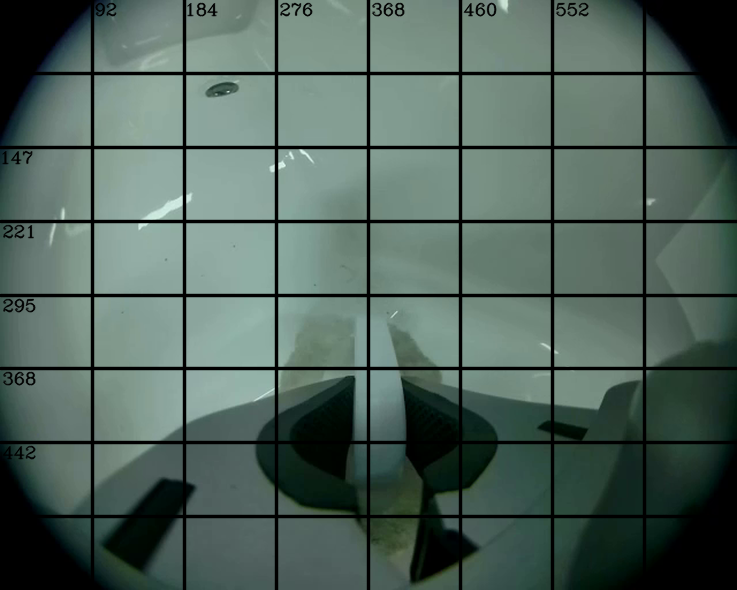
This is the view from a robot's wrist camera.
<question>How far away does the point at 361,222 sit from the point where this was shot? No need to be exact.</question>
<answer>Maybe 204 mm.</answer>
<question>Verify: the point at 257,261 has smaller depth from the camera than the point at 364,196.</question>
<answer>yes</answer>
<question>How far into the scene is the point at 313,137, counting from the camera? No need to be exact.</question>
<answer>Roughly 195 mm from the viewpoint.</answer>
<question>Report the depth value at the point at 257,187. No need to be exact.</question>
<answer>About 177 mm.</answer>
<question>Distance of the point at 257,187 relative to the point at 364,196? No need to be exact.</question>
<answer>Around 137 mm.</answer>
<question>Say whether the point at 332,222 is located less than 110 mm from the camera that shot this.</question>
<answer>no</answer>
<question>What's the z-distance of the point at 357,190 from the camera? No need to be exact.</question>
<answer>Close to 203 mm.</answer>
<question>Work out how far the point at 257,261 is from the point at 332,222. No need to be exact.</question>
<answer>Roughly 98 mm.</answer>
